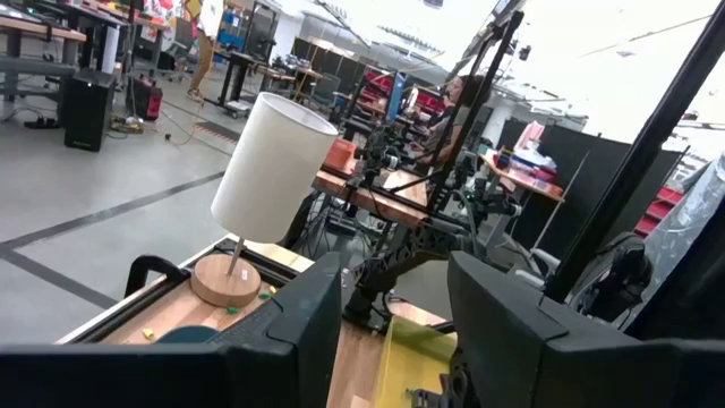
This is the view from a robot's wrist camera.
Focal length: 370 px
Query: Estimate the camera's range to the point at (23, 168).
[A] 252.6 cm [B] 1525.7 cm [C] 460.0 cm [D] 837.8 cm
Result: A
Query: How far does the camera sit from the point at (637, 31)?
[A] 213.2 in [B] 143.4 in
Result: B
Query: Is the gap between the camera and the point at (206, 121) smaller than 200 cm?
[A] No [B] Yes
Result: A
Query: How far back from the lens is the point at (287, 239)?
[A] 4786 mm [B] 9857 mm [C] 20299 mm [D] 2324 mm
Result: D
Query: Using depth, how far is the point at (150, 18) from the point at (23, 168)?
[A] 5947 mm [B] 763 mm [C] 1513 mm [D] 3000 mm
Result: D
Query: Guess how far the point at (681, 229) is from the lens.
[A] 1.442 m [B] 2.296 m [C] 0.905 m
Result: B
